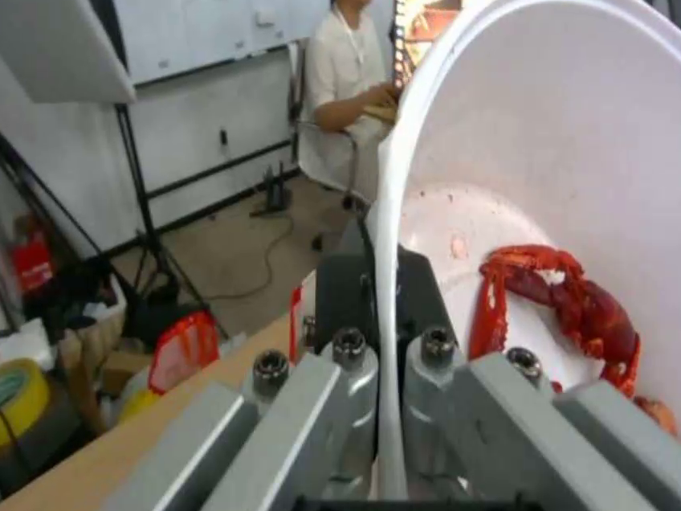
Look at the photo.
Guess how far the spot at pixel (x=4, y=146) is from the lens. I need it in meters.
Roughly 1.90m.
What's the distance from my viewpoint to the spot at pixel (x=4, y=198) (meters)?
Roughly 2.17m.
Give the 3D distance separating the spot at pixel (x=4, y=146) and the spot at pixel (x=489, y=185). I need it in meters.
Roughly 2.48m.
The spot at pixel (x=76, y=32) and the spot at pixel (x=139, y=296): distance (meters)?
Roughly 1.11m.
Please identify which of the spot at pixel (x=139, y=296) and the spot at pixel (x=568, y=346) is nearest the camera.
The spot at pixel (x=568, y=346).
